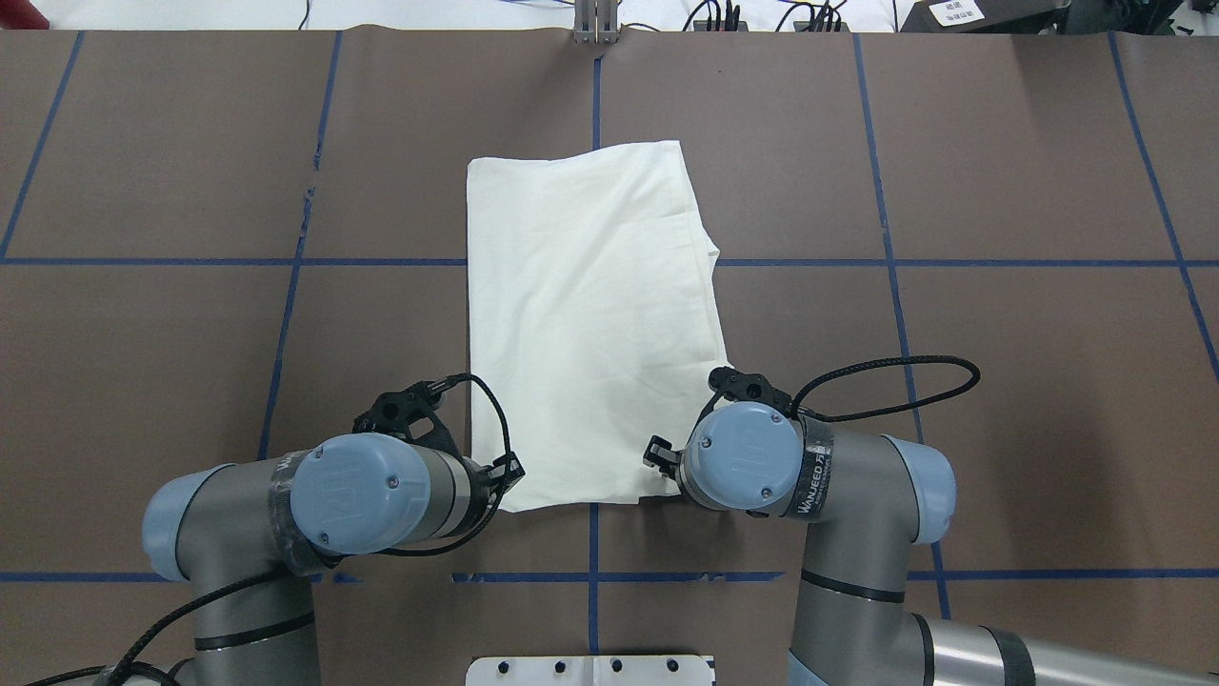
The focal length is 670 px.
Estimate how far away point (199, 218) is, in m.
0.92
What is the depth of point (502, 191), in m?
0.92
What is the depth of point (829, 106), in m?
0.99
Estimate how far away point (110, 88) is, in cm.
99.1
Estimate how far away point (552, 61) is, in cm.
102.0
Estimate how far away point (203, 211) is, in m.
0.93
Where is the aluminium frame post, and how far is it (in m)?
(595, 22), 0.993 m
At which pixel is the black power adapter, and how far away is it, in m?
(920, 16), 1.128 m
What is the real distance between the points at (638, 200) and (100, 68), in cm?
84.8
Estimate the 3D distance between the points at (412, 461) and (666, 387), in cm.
43.3
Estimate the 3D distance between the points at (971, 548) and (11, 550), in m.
1.10
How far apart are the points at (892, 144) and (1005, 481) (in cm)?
49.4
